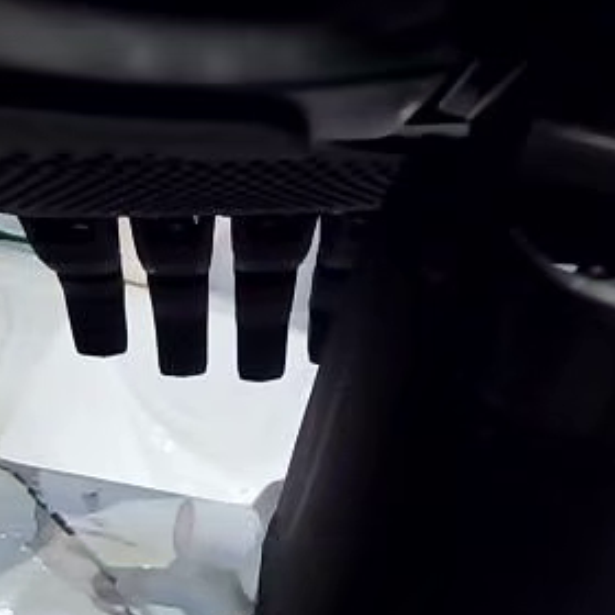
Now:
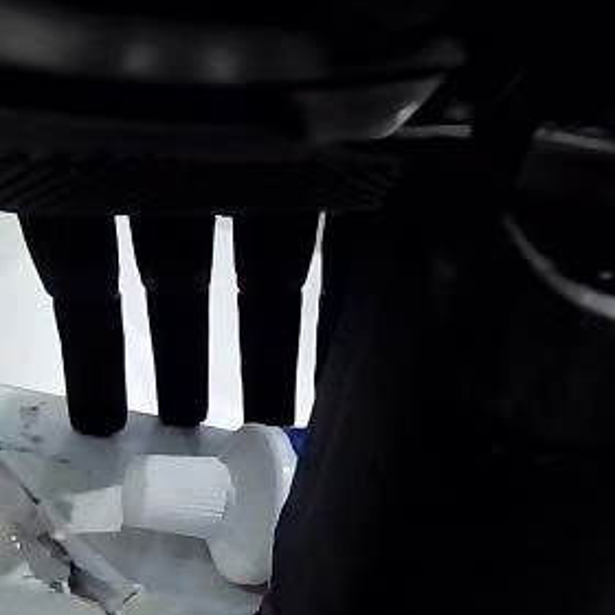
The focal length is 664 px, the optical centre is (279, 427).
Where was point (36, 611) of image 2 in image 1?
out of view
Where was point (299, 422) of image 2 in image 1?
hidden
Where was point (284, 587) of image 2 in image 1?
on the gripper
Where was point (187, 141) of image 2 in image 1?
on the gripper
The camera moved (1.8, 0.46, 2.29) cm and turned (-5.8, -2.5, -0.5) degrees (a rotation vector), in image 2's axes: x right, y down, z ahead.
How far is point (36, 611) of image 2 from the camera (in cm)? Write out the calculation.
In image 1: out of view, so can't triangulate
Depth by eye ≈ 12.1 cm
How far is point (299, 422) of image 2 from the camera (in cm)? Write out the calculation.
In image 1: hidden, so can't triangulate
Depth by eye ≈ 17.5 cm
